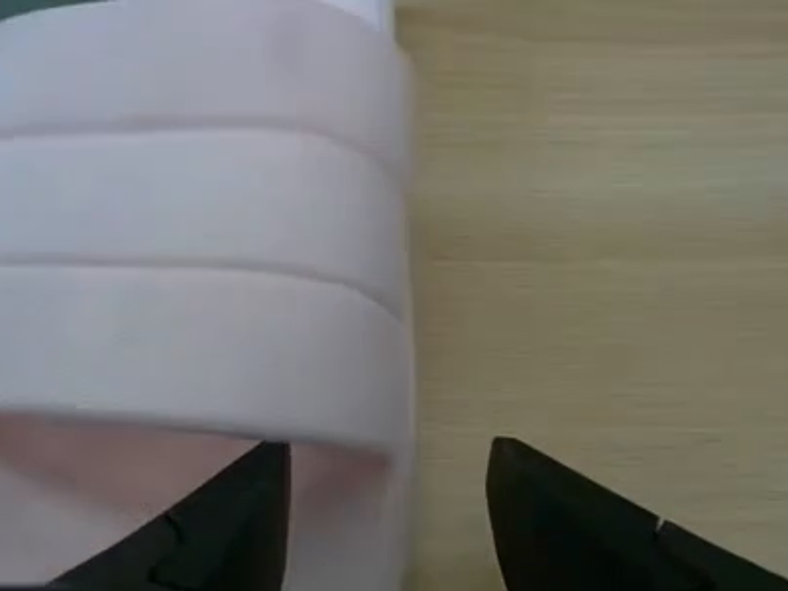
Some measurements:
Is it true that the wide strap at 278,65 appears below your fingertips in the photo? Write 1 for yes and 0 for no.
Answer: 0.
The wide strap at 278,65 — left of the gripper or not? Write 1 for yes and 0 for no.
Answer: 1
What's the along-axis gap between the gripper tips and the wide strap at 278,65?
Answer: 0.029 m.
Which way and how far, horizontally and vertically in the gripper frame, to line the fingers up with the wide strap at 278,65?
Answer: 0.020 m to the left, 0.066 m up.
